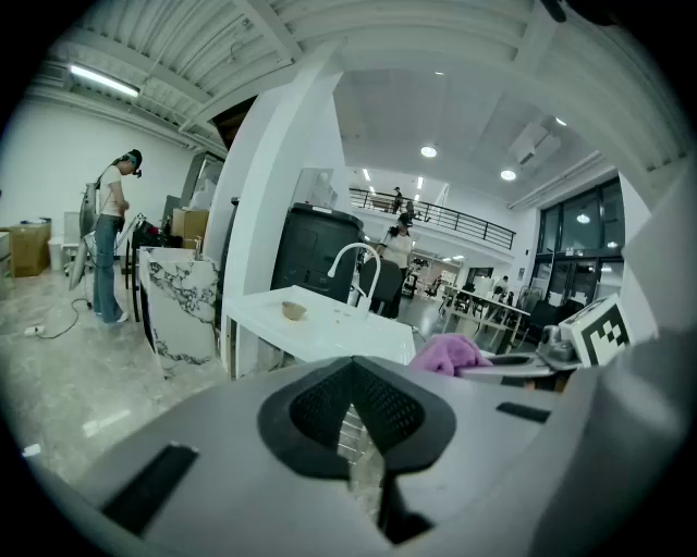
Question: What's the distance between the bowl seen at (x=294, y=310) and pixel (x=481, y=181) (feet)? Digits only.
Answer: 21.8

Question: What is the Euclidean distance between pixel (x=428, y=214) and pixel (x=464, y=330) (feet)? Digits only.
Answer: 16.4

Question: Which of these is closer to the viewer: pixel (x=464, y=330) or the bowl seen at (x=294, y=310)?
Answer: bowl seen at (x=294, y=310)

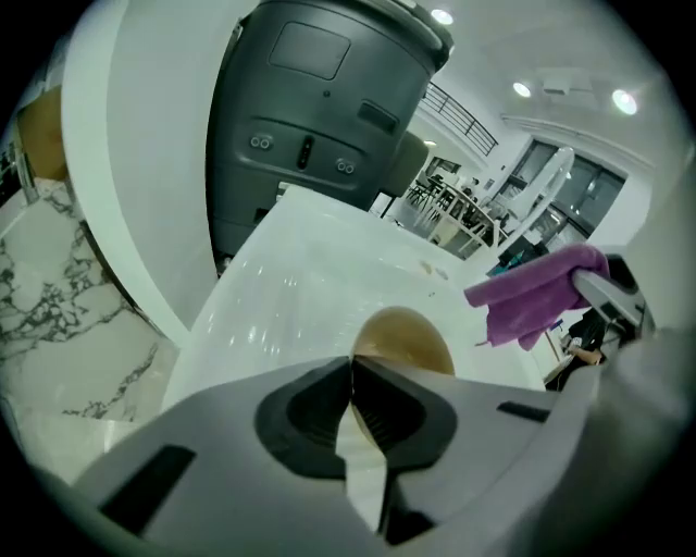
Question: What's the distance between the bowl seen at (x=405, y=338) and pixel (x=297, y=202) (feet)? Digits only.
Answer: 0.8

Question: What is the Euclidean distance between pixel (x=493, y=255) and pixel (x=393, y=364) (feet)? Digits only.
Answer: 1.2

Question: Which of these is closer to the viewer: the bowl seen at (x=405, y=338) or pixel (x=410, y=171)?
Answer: bowl seen at (x=405, y=338)

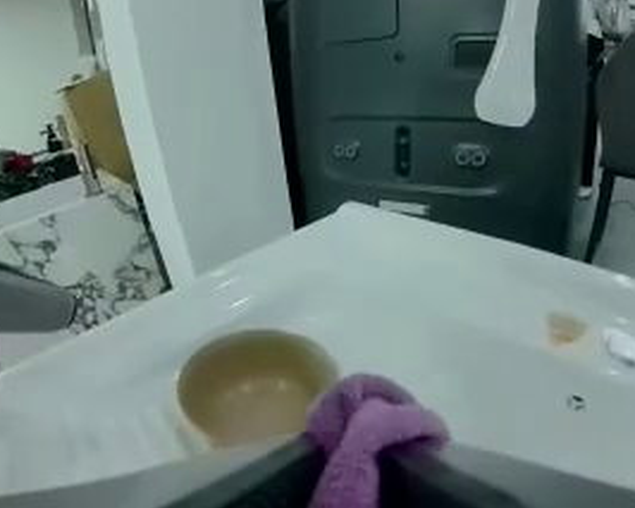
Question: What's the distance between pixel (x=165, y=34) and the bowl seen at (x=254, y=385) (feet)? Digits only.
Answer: 1.7

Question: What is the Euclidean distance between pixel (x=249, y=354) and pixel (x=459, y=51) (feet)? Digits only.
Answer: 1.6

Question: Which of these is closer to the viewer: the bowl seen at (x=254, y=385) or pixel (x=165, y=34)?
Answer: bowl seen at (x=254, y=385)

